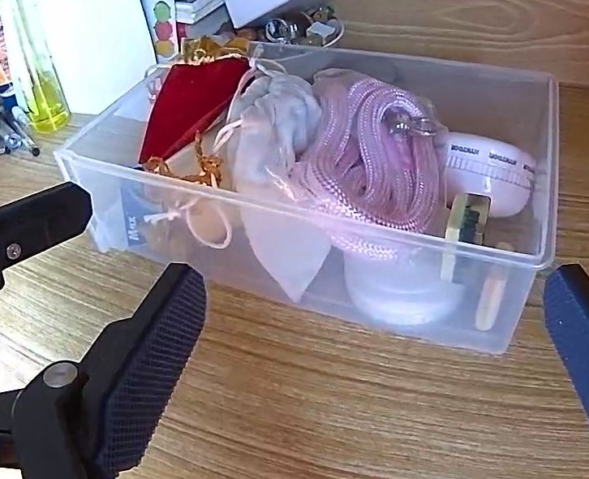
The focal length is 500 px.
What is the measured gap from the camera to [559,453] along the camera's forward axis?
182mm

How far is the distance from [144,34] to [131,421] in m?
0.356

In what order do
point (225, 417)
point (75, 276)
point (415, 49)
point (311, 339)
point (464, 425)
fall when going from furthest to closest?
point (415, 49)
point (75, 276)
point (311, 339)
point (225, 417)
point (464, 425)

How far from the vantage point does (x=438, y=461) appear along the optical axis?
0.193m

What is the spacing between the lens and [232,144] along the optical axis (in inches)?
9.09

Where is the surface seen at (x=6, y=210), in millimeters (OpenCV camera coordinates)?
(-91, -4, 138)

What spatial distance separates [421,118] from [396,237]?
0.104m

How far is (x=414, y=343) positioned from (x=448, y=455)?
2.44 inches

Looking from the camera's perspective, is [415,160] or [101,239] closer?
[415,160]

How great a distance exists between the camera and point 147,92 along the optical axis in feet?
1.024

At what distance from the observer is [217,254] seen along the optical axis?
0.855 ft

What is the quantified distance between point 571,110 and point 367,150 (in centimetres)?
23.8

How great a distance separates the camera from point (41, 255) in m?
0.319

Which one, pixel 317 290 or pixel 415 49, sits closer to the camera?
pixel 317 290

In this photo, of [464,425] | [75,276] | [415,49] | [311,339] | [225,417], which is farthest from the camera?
[415,49]

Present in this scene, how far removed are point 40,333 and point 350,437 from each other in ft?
0.613

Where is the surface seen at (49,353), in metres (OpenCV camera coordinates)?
(-0.141, 0.070, 0.259)

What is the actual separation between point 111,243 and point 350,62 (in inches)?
7.81

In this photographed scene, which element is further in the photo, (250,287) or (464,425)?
(250,287)

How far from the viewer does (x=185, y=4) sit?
0.363 meters

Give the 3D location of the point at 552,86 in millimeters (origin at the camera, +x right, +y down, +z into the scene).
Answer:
(149, -85, 251)

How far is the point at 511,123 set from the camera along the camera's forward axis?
29.3cm

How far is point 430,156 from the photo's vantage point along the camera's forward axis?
9.63 inches
